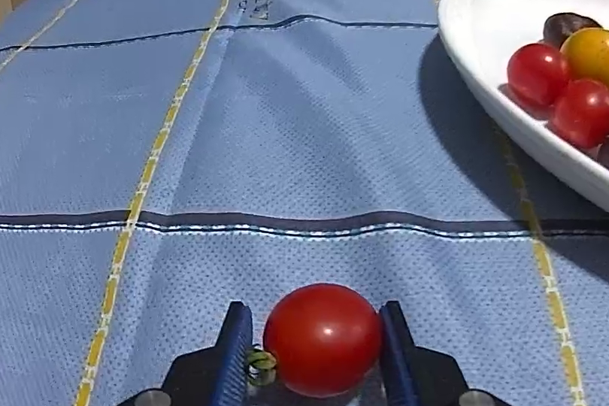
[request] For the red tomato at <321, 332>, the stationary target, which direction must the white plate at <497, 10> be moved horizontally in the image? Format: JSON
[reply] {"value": "left"}
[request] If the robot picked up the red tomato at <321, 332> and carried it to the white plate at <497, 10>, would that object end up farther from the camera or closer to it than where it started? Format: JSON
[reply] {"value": "farther"}
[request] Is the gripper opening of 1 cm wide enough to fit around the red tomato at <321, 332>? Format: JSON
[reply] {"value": false}
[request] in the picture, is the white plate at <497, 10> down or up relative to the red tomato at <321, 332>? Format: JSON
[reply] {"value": "up"}
